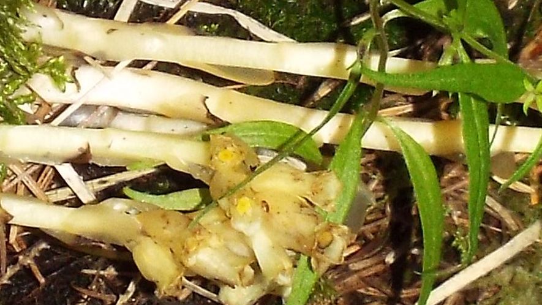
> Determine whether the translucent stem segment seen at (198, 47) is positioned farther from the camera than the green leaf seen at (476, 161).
Yes
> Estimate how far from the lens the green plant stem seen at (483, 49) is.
Approx. 9 inches
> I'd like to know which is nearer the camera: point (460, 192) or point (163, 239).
Point (163, 239)
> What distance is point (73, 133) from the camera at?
Approx. 10 inches
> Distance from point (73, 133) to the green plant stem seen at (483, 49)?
Approx. 3 inches
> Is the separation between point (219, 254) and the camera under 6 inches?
No
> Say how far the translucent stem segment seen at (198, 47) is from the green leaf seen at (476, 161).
Approx. 3 inches
